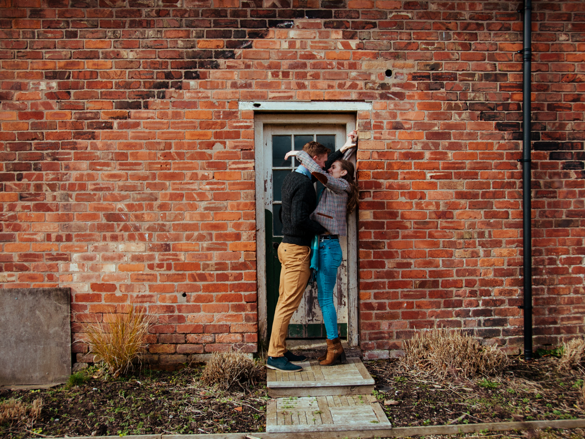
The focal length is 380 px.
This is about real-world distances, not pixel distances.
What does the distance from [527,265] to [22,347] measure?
5.08m

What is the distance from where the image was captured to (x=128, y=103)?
378 cm

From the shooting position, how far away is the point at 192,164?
3.80 m

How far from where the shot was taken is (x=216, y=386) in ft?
10.9

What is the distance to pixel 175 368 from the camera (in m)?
3.77

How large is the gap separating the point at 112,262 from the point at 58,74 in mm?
1934

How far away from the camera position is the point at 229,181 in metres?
3.82

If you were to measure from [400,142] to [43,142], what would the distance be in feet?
11.7

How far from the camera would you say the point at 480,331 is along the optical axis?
3945 millimetres

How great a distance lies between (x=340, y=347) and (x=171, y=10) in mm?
3681

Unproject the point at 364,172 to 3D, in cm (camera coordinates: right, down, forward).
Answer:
(74, -49, 390)

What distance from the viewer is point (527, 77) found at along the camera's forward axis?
12.6 feet

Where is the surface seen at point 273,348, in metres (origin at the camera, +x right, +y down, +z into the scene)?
(-0.17, 1.19, 3.51)

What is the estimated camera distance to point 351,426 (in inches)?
110

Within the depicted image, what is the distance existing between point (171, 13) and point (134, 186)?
1751 mm

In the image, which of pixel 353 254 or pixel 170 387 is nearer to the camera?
pixel 170 387

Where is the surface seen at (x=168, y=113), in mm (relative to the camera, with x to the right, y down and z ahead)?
(-1238, -1054, 3790)

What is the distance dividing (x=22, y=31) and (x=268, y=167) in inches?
108

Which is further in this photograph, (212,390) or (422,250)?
(422,250)

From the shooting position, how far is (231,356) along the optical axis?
344 centimetres
